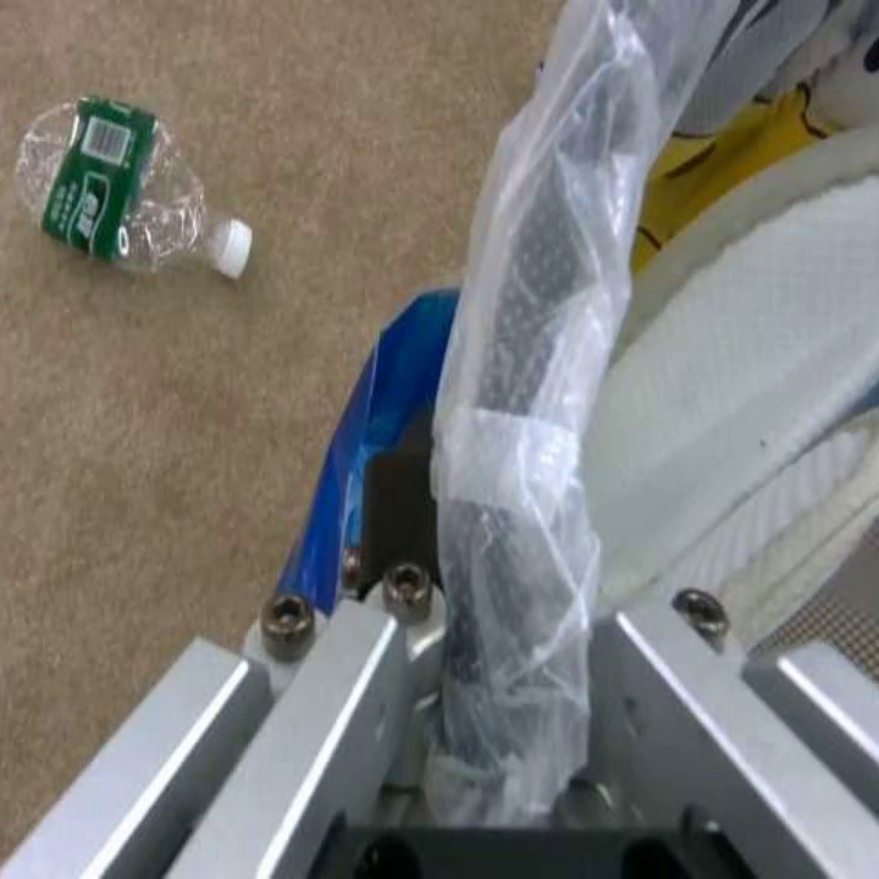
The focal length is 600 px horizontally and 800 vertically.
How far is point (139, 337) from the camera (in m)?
0.419
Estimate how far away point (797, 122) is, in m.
0.147
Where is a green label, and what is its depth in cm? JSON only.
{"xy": [95, 191], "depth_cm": 40.1}
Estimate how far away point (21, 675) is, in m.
0.348
